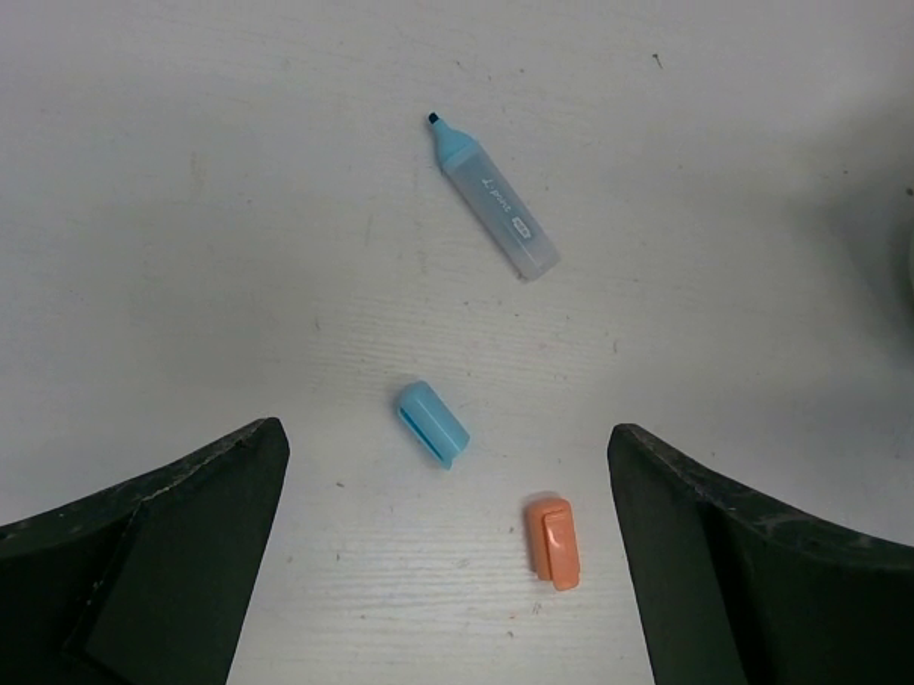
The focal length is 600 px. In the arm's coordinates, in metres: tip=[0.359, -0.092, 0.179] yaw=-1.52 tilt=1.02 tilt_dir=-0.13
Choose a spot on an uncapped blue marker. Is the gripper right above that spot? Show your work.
Uncapped blue marker: pixel (493, 197)
Going straight down, the gripper lands at: (368, 433)
Error right in the image ≈ 0.061 m
Error up in the image ≈ 0.125 m
Image right, in the arm's axes = (cos(yaw), sin(yaw)) = (cos(-1.52), sin(-1.52)) = (0.051, -0.999)
Image up, in the arm's axes = (-sin(yaw), cos(yaw)) = (0.999, 0.051)
Move = error right · image right + error up · image up = 0.061 · (0.051, -0.999) + 0.125 · (0.999, 0.051) = (0.128, -0.055) m
New position = tip + move = (0.359, -0.092) + (0.128, -0.055) = (0.487, -0.147) m
Distance to move = √(0.128² + (-0.055)²) = 0.139 m
Lined up (within 0.02 m)? 0.139 ≥ 0.02, so no
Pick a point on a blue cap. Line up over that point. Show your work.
Blue cap: pixel (429, 421)
Going straight down, the gripper lands at: (368, 433)
Error right in the image ≈ 0.028 m
Error up in the image ≈ 0.007 m
Image right, in the arm's axes = (cos(yaw), sin(yaw)) = (cos(-1.52), sin(-1.52)) = (0.051, -0.999)
Image up, in the arm's axes = (-sin(yaw), cos(yaw)) = (0.999, 0.051)
Move = error right · image right + error up · image up = 0.028 · (0.051, -0.999) + 0.007 · (0.999, 0.051) = (0.008, -0.028) m
New position = tip + move = (0.359, -0.092) + (0.008, -0.028) = (0.367, -0.120) m
Distance to move = √(0.008² + (-0.028)²) = 0.029 m
Lined up to begin with (within 0.02 m)? 0.029 ≥ 0.02, so no
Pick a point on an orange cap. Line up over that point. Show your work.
Orange cap: pixel (553, 540)
Going straight down, the gripper lands at: (368, 433)
Error right in the image ≈ 0.096 m
Error up in the image ≈ -0.056 m
Image right, in the arm's axes = (cos(yaw), sin(yaw)) = (cos(-1.52), sin(-1.52)) = (0.051, -0.999)
Image up, in the arm's axes = (-sin(yaw), cos(yaw)) = (0.999, 0.051)
Move = error right · image right + error up · image up = 0.096 · (0.051, -0.999) + (-0.056) · (0.999, 0.051) = (-0.051, -0.099) m
New position = tip + move = (0.359, -0.092) + (-0.051, -0.099) = (0.308, -0.191) m
Distance to move = √((-0.051)² + (-0.099)²) = 0.111 m
Lined up to begin with (within 0.02 m)? 0.111 ≥ 0.02, so no
